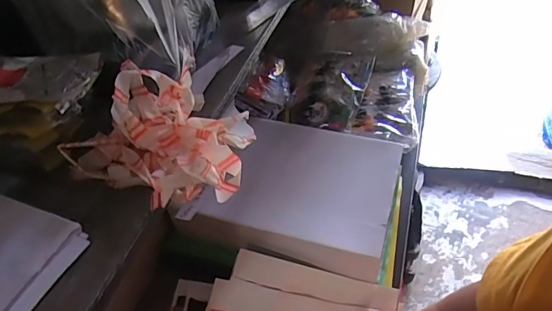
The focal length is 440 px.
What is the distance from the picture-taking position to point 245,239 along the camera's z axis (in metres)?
0.59

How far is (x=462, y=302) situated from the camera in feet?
1.23

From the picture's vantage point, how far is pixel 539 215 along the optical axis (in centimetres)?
156.6

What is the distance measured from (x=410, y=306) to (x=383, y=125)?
0.86 m

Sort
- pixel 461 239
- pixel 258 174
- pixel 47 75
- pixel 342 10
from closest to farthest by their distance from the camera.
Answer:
pixel 47 75 < pixel 258 174 < pixel 342 10 < pixel 461 239

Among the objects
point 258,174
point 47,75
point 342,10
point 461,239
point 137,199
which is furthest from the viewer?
point 461,239

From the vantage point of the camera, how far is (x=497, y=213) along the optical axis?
62.37 inches

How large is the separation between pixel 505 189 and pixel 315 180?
129.6 centimetres

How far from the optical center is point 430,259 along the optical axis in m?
1.47

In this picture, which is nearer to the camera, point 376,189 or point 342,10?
point 376,189

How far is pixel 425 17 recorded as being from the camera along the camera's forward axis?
1135mm

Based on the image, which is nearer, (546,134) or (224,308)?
(224,308)

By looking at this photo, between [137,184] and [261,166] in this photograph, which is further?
[261,166]

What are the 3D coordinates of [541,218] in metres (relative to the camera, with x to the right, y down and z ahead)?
(0.947, 0.224, 1.556)

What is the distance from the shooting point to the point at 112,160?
1.239 ft

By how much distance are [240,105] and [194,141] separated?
1.194ft

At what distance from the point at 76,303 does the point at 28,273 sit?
0.147ft

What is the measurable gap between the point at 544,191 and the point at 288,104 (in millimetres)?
1310

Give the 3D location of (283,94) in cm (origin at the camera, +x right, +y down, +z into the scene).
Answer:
(1.2, -10.5, 74.6)

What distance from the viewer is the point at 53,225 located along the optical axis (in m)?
0.34

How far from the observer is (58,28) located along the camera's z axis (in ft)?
1.45

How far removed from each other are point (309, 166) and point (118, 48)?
31.6 centimetres

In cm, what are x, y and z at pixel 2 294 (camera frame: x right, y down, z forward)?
(-18.6, 9.5, 29.7)
